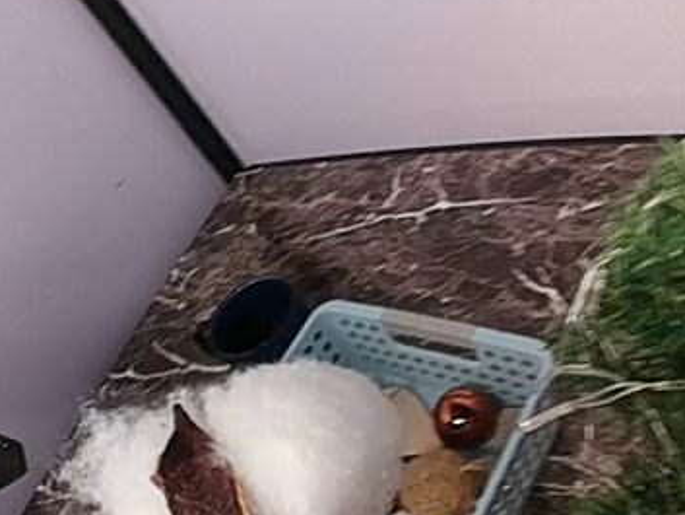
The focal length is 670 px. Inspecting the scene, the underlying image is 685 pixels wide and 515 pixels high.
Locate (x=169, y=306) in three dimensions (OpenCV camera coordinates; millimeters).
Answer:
(-212, 59, 796)

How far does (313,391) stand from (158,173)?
0.85m

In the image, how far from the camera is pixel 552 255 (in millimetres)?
575

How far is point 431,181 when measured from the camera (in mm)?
726

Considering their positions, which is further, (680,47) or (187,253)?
(187,253)

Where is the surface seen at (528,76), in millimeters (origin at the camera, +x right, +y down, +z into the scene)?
(195, -189, 662)

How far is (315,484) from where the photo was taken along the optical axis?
0.286 feet

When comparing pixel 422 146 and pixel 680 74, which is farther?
pixel 422 146

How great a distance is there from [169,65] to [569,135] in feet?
1.75

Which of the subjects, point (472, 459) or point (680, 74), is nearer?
point (472, 459)

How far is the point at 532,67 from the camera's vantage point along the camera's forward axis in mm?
652

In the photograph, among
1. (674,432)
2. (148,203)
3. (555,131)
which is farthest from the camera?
(148,203)

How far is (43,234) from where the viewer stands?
0.75 m

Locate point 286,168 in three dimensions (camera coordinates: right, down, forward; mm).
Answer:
(-75, -120, 891)

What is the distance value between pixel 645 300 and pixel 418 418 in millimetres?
305

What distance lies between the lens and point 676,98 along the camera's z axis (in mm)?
598

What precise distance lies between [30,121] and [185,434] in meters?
0.76

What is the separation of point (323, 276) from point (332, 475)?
60.9 centimetres

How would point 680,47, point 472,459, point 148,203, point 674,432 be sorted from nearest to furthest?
1. point 674,432
2. point 472,459
3. point 680,47
4. point 148,203

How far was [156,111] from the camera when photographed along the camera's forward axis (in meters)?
0.89

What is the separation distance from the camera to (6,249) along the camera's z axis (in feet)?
2.32

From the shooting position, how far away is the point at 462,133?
2.496 feet

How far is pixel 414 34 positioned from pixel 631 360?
0.53m
